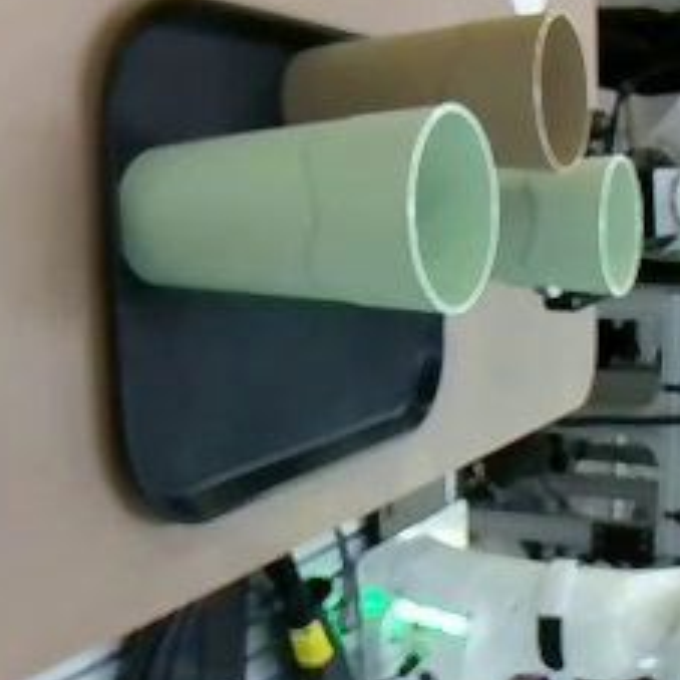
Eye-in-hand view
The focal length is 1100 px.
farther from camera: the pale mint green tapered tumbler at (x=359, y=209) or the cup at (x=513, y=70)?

cup

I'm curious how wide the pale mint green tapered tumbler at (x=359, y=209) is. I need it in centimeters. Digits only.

7

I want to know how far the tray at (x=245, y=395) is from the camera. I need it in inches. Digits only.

23

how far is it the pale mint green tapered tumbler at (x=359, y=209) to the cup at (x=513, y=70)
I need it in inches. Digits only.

6

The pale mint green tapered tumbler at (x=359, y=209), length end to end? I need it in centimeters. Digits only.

17

